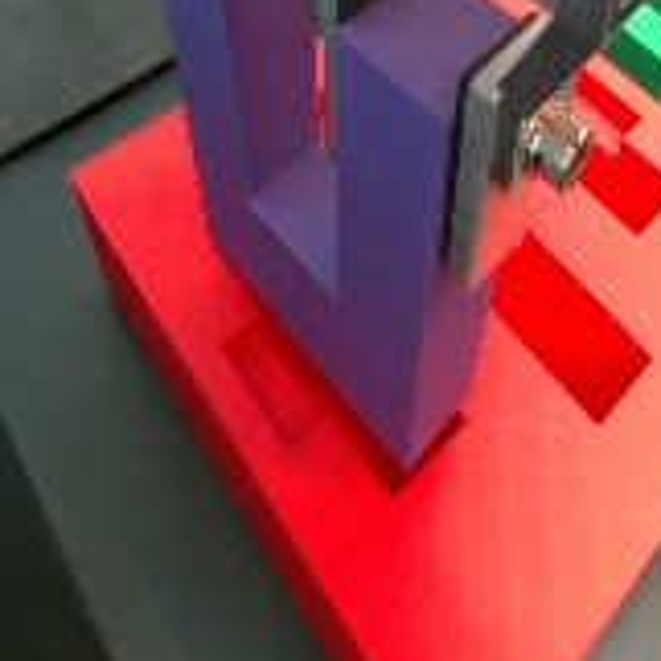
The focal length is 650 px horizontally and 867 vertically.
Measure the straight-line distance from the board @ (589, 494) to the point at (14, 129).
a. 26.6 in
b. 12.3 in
b. 12.3 in
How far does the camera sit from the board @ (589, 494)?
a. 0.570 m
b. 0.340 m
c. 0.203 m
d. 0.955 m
c. 0.203 m
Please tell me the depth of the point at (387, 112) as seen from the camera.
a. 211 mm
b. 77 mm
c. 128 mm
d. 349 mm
c. 128 mm
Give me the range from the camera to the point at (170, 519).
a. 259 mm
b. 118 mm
a. 259 mm
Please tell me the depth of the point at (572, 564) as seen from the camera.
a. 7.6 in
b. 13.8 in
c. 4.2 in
a. 7.6 in
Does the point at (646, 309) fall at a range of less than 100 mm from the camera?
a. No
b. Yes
a. No
